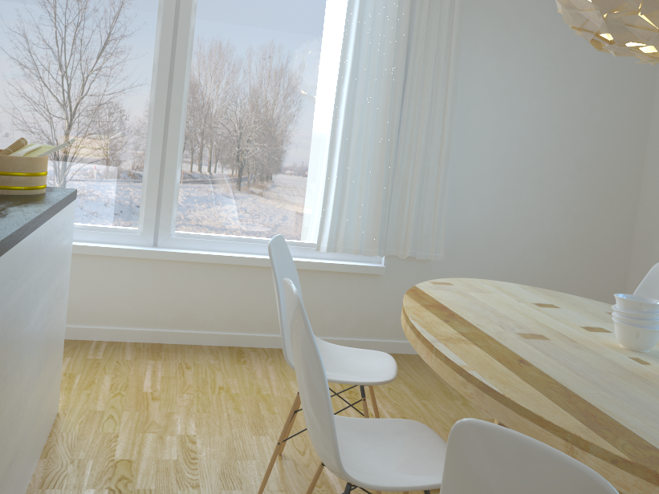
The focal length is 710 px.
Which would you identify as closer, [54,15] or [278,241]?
[278,241]

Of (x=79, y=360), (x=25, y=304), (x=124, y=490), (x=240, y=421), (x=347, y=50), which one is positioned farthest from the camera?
(x=347, y=50)

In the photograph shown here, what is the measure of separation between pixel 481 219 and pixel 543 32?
1.23 m

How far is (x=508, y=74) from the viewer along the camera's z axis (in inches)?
171

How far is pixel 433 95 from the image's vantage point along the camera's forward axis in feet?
13.7

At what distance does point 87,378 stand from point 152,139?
4.47 ft

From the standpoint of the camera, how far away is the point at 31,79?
12.6 feet

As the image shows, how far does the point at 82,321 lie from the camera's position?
4.04 meters

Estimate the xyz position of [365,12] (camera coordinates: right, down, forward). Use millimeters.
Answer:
(211, -1366, 4048)

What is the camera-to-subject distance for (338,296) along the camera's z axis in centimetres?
434

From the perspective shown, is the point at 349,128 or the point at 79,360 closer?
the point at 79,360

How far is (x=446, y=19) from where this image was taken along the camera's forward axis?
4.13m

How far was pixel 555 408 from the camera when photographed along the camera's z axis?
1.61 metres

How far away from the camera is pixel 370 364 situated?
2.67 metres

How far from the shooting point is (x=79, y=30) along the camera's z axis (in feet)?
12.6

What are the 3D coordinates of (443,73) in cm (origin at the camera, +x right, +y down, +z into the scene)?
(68, -104, 418)

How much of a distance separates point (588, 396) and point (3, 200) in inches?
73.2

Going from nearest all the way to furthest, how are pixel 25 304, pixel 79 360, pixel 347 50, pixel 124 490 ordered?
pixel 25 304 → pixel 124 490 → pixel 79 360 → pixel 347 50

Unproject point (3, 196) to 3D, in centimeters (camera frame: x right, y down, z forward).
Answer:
(-112, -18, 245)

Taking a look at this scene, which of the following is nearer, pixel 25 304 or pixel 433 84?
pixel 25 304

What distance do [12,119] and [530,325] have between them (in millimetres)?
2986

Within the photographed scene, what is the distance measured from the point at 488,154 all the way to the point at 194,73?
1851 millimetres

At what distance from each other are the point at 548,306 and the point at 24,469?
1.92 metres
